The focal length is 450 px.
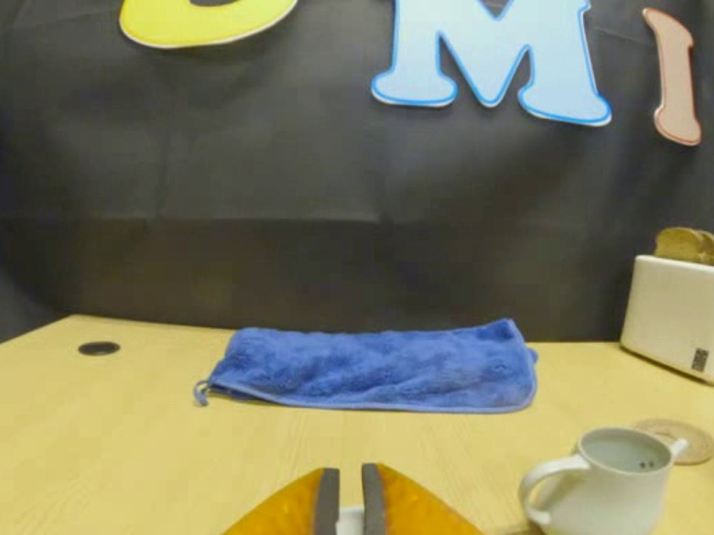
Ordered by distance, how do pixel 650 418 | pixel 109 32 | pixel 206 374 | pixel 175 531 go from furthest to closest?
1. pixel 109 32
2. pixel 206 374
3. pixel 650 418
4. pixel 175 531

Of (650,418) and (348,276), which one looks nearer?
(650,418)

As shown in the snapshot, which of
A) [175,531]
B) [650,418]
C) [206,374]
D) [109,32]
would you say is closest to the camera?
[175,531]

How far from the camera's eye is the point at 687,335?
0.460 m

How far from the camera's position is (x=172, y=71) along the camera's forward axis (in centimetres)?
53.9

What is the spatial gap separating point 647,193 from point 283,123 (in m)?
0.610

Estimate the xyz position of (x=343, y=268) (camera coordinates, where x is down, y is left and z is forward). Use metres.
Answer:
(0.001, 0.019, 0.617)

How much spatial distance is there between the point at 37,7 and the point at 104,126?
34.4 cm

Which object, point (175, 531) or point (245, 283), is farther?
point (245, 283)

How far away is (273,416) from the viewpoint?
0.367 metres

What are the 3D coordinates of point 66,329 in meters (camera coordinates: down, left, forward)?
(0.107, 0.447, 0.550)

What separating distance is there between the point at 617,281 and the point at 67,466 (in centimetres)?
77.3

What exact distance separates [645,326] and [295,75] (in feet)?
2.228

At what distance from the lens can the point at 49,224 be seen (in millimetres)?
554

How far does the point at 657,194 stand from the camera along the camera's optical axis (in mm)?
609

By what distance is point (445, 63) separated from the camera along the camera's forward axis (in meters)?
0.581

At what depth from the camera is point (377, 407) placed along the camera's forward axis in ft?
1.318

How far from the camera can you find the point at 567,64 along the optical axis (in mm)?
575

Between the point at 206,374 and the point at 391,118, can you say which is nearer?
the point at 206,374

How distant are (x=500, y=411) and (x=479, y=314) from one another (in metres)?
0.263

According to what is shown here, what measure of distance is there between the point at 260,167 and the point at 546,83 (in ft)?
1.542

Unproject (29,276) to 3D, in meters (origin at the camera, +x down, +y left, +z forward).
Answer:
(0.013, 0.555, 0.579)

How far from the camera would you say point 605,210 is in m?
0.615
